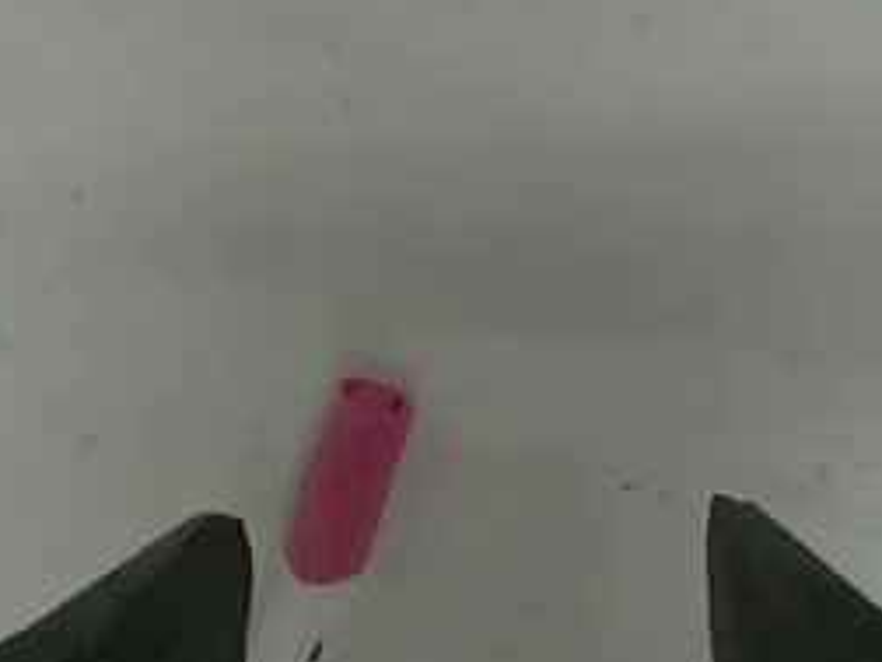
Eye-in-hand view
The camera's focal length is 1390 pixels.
What width must the gripper clear to close on the pink cap at (x=365, y=429)? Answer: 1.4 cm
Work out how far the pink cap at (x=365, y=429) is from the camera's viewpoint. Answer: 21.2 cm
